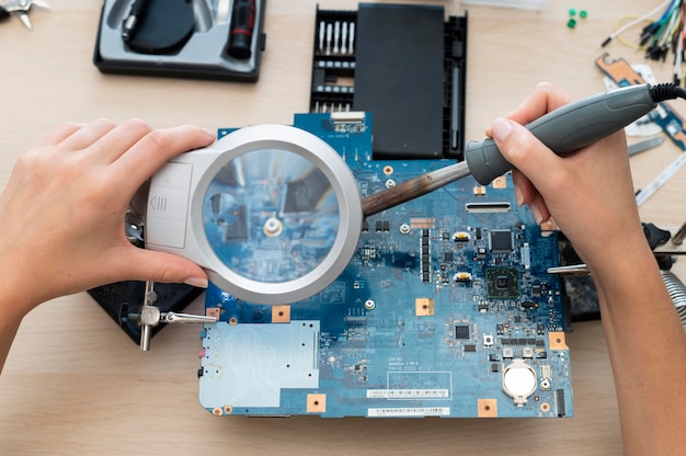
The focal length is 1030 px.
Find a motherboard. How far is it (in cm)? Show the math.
Position in the image: (406, 310)
Endpoints: (202, 360), (557, 277)
Size in the image = √((557 - 202)² + (360 - 277)²) = 365 px
Actual size ≈ 21.4 cm
Depth = focal length · actual size / size in the image = 1030 · 21.4 / 365 = 60.4 cm
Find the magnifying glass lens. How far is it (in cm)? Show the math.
Position in the image: (271, 215)
Endpoints: (207, 189), (333, 241)
Size in the image = √((333 - 207)² + (241 - 189)²) = 136 px
Actual size ≈ 7.5 cm
Depth = focal length · actual size / size in the image = 1030 · 7.5 / 136 = 56.8 cm
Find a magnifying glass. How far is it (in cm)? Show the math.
Position in the image: (259, 213)
Endpoints: (147, 202), (359, 224)
Size in the image = √((359 - 147)² + (224 - 202)²) = 213 px
Actual size ≈ 11.6 cm
Depth = focal length · actual size / size in the image = 1030 · 11.6 / 213 = 56.1 cm
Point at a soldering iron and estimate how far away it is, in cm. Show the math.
Position in the image: (547, 129)
Endpoints: (363, 208), (676, 86)
Size in the image = √((676 - 363)² + (208 - 86)²) = 336 px
Actual size ≈ 17.6 cm
Depth = focal length · actual size / size in the image = 1030 · 17.6 / 336 = 54.0 cm
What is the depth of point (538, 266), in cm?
61.2
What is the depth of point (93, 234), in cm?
55.6
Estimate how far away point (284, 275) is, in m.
0.567
